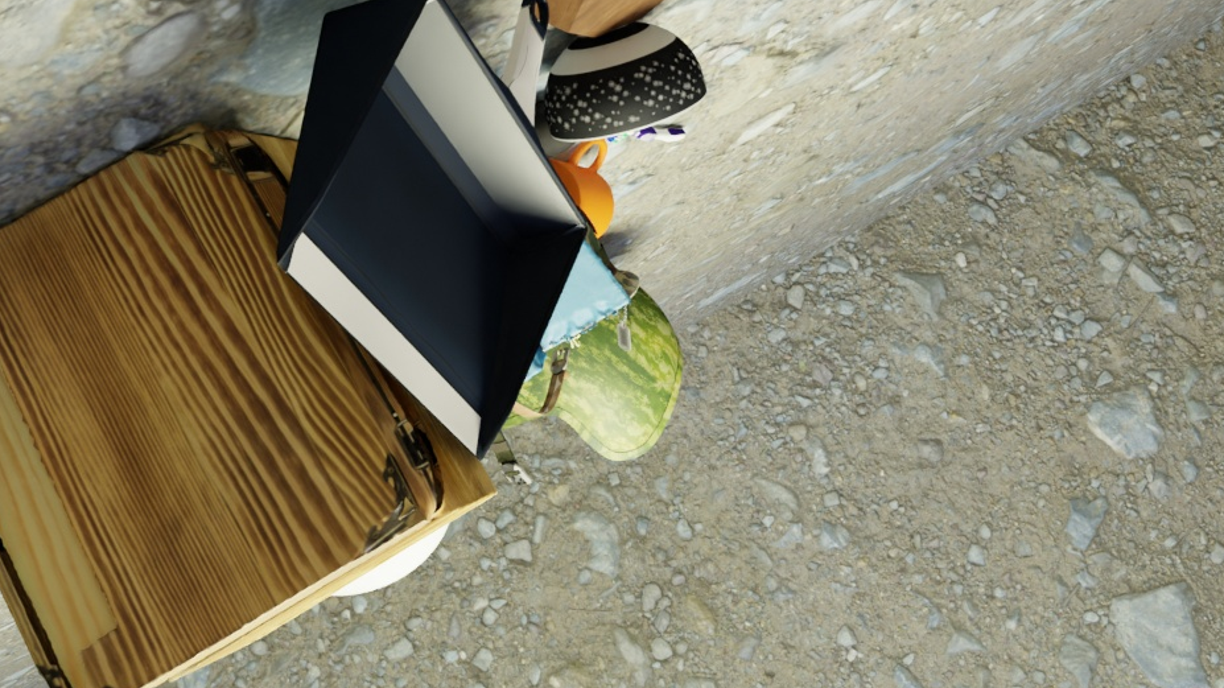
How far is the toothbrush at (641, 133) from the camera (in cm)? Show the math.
Edges: (605, 137), (684, 136)
Real size across the line of sight ≈ 7.8 cm
Apparent size = √((684 − 605)² + (137 − 136)²) = 79 px
Focal length ≈ 1210 px
Distance from the camera = focal length × real size ÷ apparent size = 1210 × 7.8 ÷ 79 = 119.5 cm
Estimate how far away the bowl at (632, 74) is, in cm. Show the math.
Edges: (538, 111), (700, 65)
Real size across the line of sight ≈ 12.4 cm
Apparent size = √((700 − 538)² + (111 − 65)²) = 168 px
Distance from the camera = focal length × real size ÷ apparent size = 1210 × 12.4 ÷ 168 = 89.3 cm
